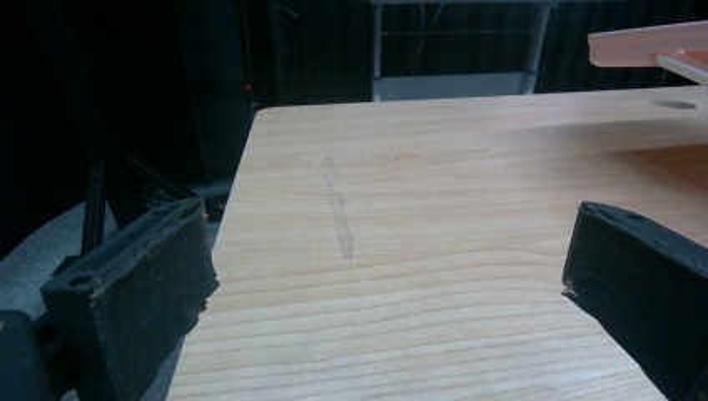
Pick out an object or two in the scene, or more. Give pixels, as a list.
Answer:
- lid (648, 45)

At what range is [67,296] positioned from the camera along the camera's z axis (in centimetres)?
5.4
